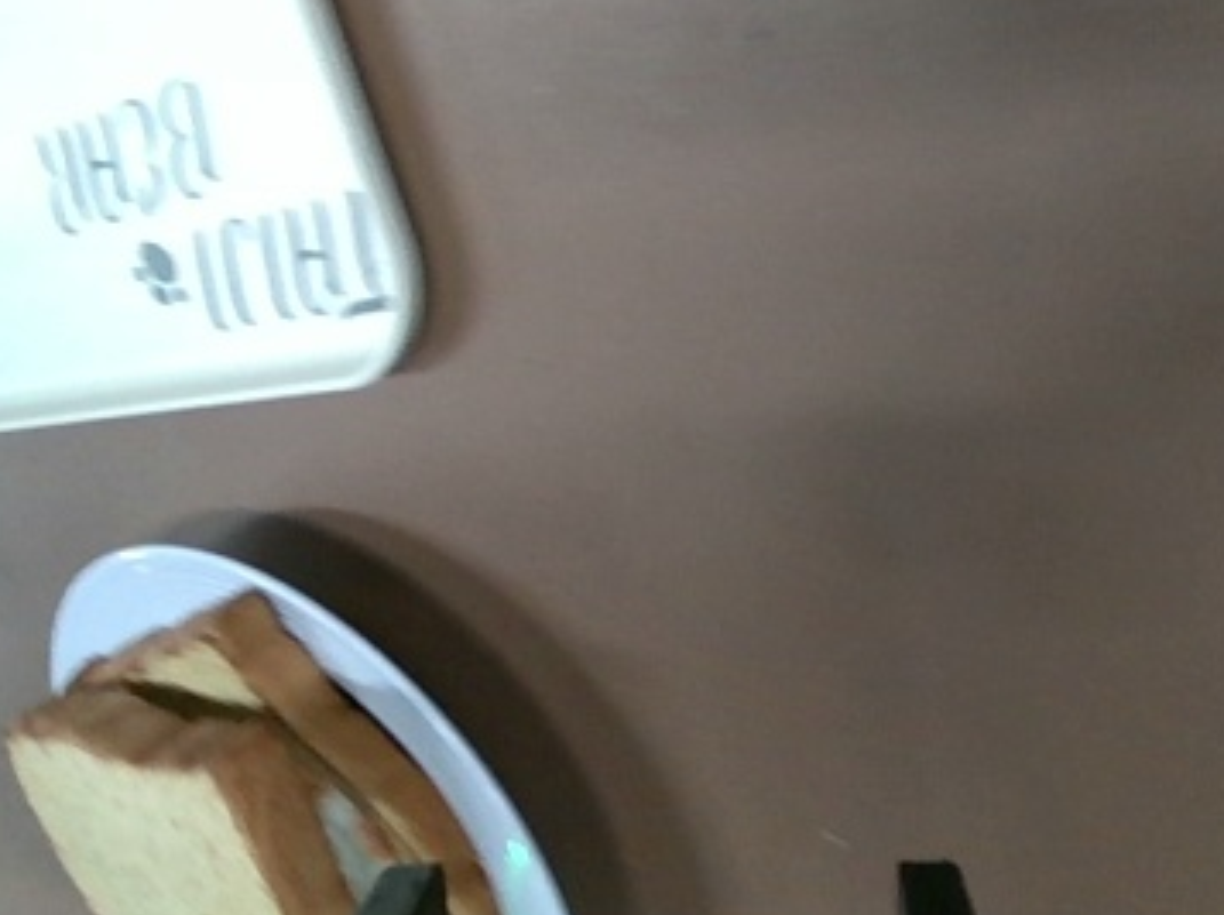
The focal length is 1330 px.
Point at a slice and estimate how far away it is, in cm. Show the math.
Pixel: (228, 656)
Opposite edges: (162, 632), (482, 868)
Size in the image = sqrt((482 - 162)**2 + (868 - 632)**2) = 398 px
Physical size ~ 11.1 cm
Depth = focal length * physical size / size in the image = 1330 * 11.1 / 398 = 37.1 cm
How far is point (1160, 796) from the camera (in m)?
0.281
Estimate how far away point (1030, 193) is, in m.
0.243
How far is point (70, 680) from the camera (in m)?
0.399
